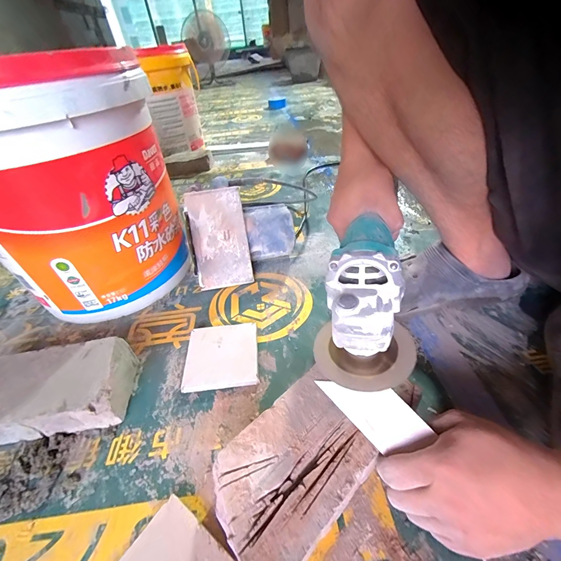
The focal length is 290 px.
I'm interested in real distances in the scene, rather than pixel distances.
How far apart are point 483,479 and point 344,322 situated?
14.6 cm

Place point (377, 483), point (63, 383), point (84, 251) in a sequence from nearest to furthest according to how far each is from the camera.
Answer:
point (377, 483), point (63, 383), point (84, 251)

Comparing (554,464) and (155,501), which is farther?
(155,501)

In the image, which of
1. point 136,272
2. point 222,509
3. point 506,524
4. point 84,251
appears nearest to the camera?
point 506,524

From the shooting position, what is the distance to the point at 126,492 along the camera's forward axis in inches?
11.62

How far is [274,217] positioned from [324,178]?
40.6 centimetres

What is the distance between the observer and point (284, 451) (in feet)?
0.882

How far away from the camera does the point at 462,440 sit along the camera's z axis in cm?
22.6

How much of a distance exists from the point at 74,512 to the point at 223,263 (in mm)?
363

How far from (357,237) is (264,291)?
0.806 ft

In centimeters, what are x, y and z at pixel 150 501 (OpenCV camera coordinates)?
(-12.9, 21.9, 28.7)

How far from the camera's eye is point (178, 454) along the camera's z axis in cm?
31.8

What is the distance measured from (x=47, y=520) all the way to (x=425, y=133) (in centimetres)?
51.2

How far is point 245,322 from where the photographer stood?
45.5 cm

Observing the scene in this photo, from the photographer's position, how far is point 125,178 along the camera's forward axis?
39.9 cm

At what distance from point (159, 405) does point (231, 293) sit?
209mm

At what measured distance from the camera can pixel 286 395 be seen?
12.25 inches

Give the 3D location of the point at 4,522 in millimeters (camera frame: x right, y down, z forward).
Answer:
(-270, 237, 284)

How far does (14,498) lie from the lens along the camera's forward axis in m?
0.298

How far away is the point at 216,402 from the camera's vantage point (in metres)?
0.361

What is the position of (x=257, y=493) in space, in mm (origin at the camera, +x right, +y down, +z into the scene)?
(-19, 181, 246)

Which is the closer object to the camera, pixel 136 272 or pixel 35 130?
pixel 35 130

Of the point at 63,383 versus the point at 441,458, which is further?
the point at 63,383
